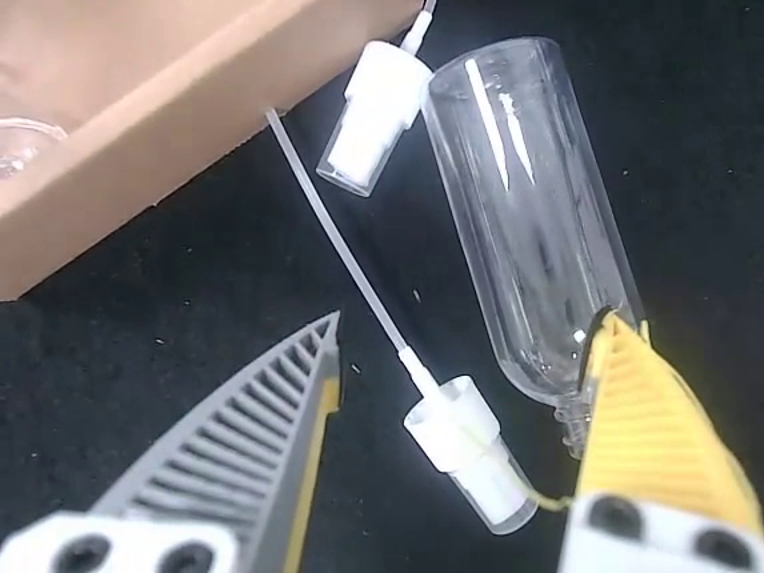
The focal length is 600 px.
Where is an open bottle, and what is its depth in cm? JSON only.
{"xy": [532, 213], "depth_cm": 16.2}
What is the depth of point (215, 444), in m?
0.091
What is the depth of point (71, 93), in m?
0.206
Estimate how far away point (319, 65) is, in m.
0.188
